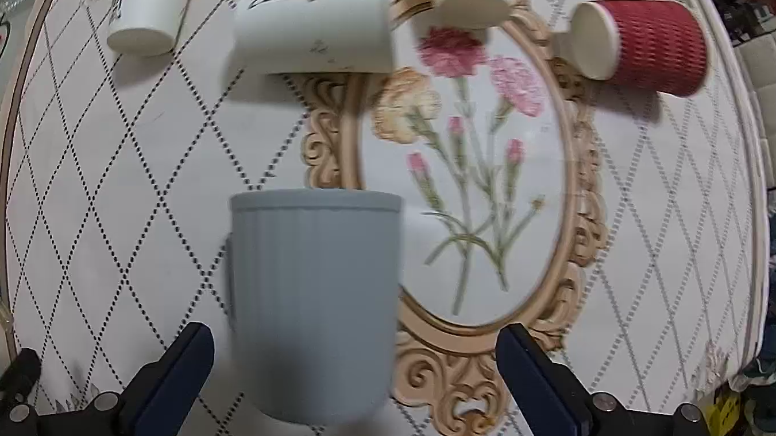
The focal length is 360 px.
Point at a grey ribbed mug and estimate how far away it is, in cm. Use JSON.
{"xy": [313, 257], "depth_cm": 13.4}
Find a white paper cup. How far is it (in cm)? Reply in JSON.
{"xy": [316, 24], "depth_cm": 16.3}
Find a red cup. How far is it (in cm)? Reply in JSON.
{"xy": [632, 40], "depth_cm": 16.1}
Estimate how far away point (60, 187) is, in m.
0.22
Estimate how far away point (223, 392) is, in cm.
21.1
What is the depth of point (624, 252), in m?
0.22
